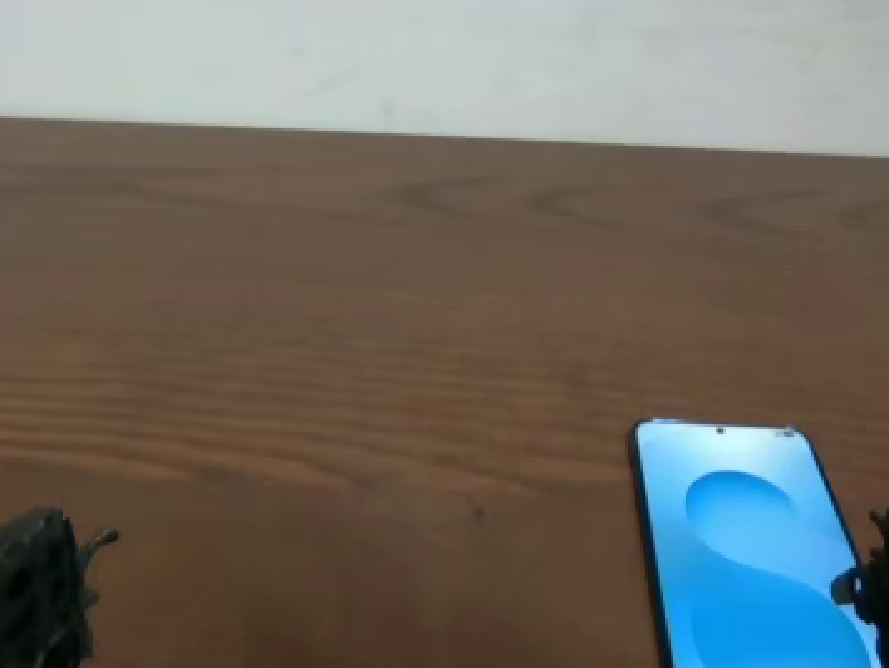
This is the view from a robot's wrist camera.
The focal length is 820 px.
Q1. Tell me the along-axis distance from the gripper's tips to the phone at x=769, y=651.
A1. ~10.7 cm.

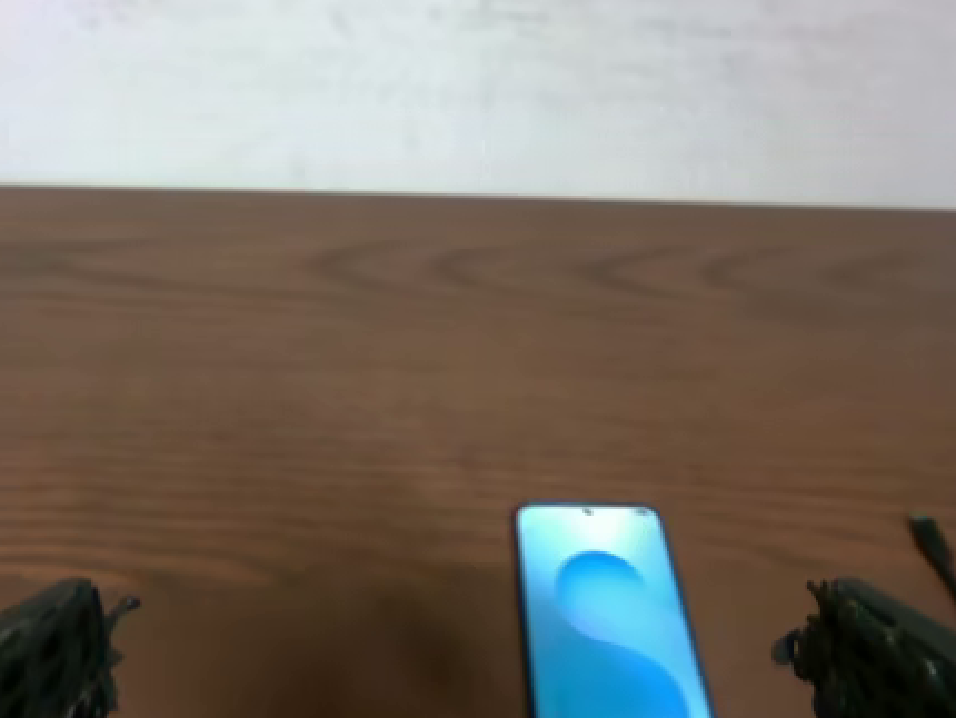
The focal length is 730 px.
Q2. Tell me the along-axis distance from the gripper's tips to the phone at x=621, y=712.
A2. ~13.0 cm.

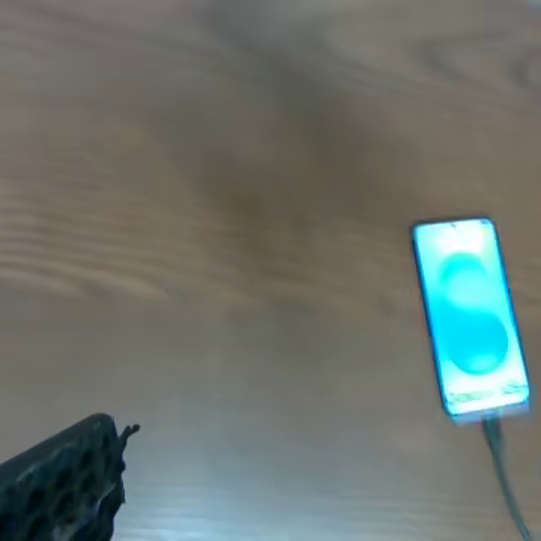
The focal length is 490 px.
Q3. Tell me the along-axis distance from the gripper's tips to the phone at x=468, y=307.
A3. ~27.5 cm.

